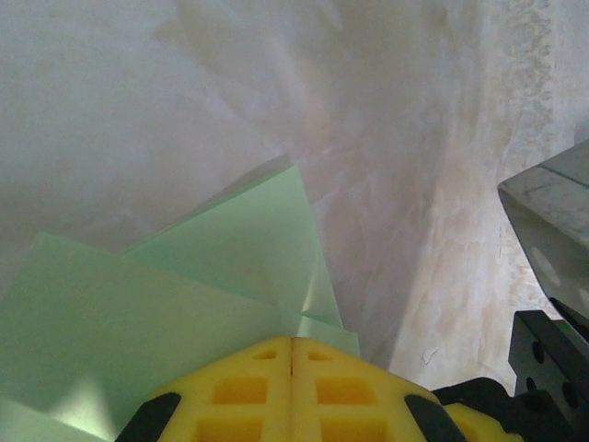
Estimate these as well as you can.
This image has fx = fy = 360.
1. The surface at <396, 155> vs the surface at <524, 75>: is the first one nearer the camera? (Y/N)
Y
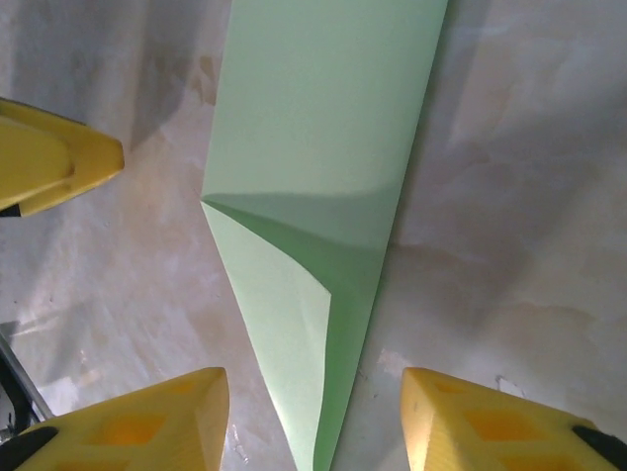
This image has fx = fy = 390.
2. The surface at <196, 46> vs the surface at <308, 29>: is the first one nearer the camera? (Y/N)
N
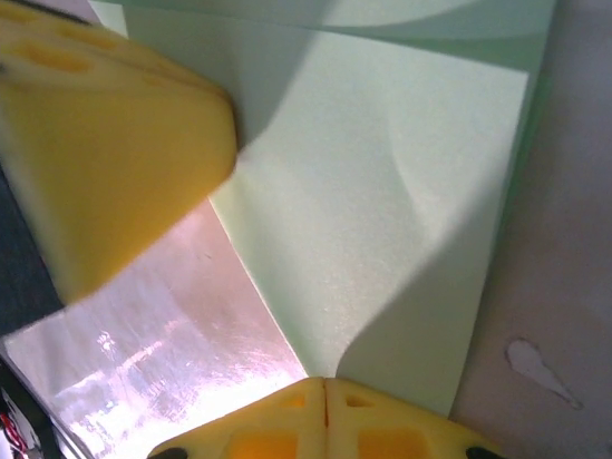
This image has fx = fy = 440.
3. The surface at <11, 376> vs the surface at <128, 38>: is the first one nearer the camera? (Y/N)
N
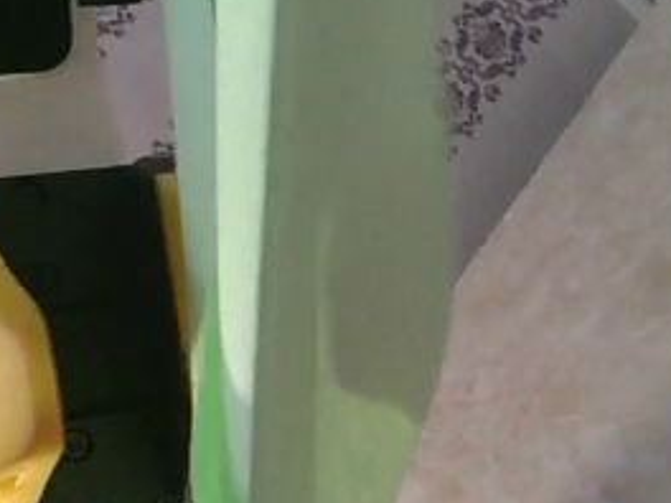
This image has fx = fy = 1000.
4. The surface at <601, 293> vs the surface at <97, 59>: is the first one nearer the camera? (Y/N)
N
